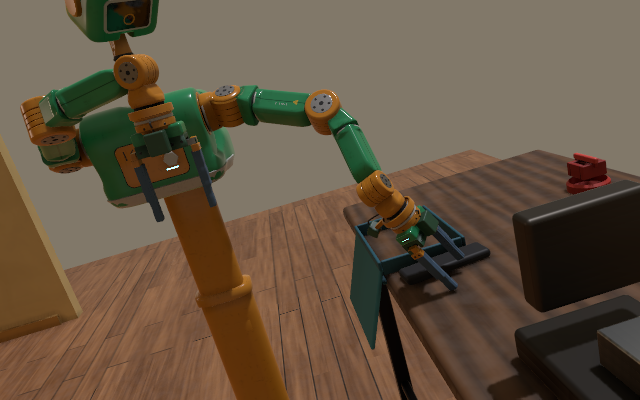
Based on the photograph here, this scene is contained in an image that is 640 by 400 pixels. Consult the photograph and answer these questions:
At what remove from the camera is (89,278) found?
4.40 m

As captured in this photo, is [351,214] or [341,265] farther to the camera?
[341,265]

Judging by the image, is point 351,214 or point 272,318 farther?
point 272,318

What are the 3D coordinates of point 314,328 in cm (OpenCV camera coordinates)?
(-3.0, 69.5, 256.5)

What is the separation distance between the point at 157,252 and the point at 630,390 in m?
4.52

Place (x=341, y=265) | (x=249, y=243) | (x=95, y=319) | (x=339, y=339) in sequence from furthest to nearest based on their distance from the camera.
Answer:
(x=249, y=243), (x=95, y=319), (x=341, y=265), (x=339, y=339)

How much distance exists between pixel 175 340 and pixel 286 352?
2.690 ft

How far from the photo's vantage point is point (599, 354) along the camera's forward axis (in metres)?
0.56

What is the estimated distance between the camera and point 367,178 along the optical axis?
861 mm

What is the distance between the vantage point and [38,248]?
3406mm

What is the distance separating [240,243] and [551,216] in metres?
3.79

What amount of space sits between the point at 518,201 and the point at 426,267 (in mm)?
479

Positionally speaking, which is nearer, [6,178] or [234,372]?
[234,372]

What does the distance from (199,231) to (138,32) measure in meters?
0.50

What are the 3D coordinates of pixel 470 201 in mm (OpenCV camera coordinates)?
(415, 4, 1309)

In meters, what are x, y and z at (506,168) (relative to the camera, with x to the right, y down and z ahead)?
(0.586, -0.099, 1.491)

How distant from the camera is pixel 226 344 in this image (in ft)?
4.31

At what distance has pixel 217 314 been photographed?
4.220 ft

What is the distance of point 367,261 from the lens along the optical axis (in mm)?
1133

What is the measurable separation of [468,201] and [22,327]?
3538 millimetres

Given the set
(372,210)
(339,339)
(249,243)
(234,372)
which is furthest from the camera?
(249,243)

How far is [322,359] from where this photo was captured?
2.28 metres

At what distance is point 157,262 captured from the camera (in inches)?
170.00
